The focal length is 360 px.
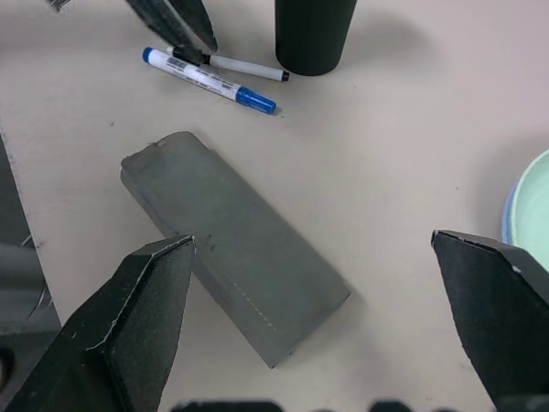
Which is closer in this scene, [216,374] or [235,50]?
[216,374]

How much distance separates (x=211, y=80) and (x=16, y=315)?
327mm

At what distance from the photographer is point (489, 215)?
0.231 m

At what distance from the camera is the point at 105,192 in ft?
0.765

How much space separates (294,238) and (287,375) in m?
0.070

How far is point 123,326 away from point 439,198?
22.1 centimetres

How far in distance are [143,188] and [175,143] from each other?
37mm

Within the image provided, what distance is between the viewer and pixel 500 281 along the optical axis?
7.3 cm

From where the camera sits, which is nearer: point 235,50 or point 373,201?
point 373,201

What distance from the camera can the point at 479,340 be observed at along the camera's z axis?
0.263 ft

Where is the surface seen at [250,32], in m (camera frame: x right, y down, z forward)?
(-0.021, -0.151, 0.312)

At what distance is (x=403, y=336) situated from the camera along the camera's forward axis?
19.1cm

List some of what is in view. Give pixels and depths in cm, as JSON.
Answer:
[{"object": "blue-capped marker", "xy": [209, 81], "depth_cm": 26.7}, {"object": "black-capped marker", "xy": [245, 69], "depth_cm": 28.3}, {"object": "blue plate", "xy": [506, 229], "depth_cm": 19.3}]

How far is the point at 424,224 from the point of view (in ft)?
0.742

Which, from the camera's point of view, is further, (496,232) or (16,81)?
(16,81)

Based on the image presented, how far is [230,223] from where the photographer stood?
20.4cm

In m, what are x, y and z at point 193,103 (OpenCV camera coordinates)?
(-0.061, -0.078, 0.273)

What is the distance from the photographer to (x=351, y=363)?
184mm
